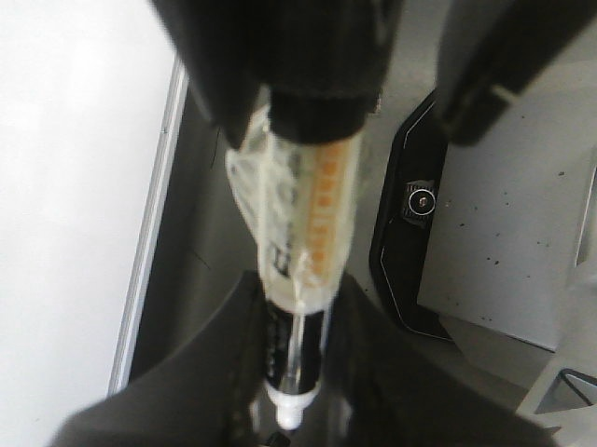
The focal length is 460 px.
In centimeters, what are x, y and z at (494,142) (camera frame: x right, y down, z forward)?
(28.5, -8.7, 67.0)

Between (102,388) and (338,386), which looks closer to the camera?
(338,386)

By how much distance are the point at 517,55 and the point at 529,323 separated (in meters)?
0.557

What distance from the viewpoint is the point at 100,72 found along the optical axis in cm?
34.7

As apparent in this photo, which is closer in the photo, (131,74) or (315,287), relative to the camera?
(315,287)

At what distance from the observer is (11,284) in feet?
1.063

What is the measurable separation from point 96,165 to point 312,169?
329 mm

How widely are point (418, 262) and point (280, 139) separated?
85.1cm

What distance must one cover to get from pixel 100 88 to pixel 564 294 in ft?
1.589

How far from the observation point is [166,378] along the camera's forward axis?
68mm

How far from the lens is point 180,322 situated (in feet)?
3.549

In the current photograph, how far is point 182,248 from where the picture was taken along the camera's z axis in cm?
108.4

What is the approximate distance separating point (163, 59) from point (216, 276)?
74.8cm

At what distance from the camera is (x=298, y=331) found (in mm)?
95

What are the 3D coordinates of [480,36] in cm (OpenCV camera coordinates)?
(1.9, -1.7, 4.8)

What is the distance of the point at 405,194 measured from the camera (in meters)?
0.880

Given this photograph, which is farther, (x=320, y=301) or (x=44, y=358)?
(x=44, y=358)

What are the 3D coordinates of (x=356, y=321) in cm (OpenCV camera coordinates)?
(1.1, 2.2, 8.6)

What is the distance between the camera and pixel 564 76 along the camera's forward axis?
1.892 feet

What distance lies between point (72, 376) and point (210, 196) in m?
0.721

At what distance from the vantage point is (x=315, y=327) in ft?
0.312

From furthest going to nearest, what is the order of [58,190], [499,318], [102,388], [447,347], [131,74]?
[447,347]
[499,318]
[102,388]
[131,74]
[58,190]

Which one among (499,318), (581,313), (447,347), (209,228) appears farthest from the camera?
(209,228)
